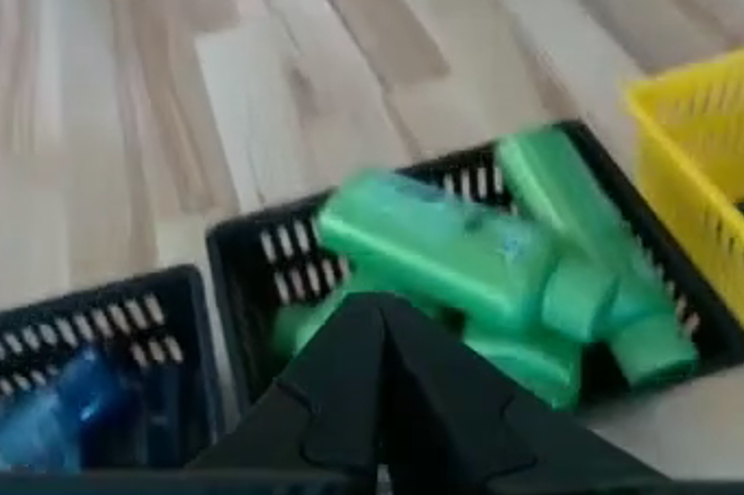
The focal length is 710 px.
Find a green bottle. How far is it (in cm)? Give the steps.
Position in the image: (478, 258)
Edge pixels: (332, 196), (604, 313)
Size in pixels = sqrt((604 - 332)**2 + (313 - 196)**2) = 296 px
Physical size ~ 9.9 cm
Depth = focal length * physical size / size in pixels = 710 * 9.9 / 296 = 23.7 cm
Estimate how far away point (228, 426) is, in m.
0.242
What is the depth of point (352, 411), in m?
0.070
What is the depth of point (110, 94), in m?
0.435
